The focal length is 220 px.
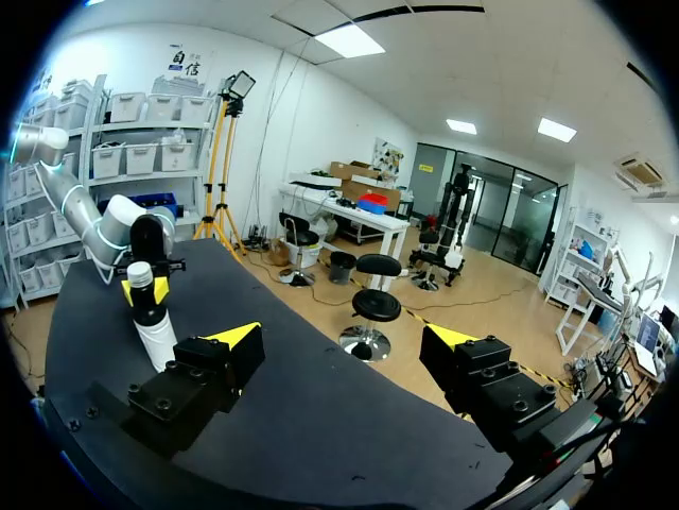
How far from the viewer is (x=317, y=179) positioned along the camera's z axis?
2.276 meters

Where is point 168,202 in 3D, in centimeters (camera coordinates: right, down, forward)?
(-161.4, -43.9, 154.5)

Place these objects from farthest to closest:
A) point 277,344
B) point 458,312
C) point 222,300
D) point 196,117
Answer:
point 458,312 → point 196,117 → point 222,300 → point 277,344

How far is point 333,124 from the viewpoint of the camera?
118.45 inches

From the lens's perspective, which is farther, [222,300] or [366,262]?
[366,262]

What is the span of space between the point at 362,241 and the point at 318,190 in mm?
1512

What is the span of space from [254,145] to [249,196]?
62.0 centimetres

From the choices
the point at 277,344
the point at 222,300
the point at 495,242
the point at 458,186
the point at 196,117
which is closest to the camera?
the point at 277,344

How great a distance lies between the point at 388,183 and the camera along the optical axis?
345.9cm

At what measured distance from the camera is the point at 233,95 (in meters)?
1.317

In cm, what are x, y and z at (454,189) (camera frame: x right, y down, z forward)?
(141.1, -77.9, 255.4)

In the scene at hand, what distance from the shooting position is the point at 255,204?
2591 mm

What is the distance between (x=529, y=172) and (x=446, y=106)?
107.65 inches

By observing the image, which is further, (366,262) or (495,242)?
(495,242)

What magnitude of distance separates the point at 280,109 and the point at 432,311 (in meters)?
2.883

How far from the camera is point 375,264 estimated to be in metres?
1.440

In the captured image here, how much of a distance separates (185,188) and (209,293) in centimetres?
197.3

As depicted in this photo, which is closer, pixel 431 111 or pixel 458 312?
pixel 458 312

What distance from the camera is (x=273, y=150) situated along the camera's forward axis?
2.469 meters

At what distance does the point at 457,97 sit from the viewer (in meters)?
2.375

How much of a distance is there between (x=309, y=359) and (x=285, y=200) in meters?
2.709

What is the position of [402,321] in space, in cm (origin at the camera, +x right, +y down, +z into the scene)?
(51.1, 62.3, 185.8)

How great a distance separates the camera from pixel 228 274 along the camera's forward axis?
60.6cm
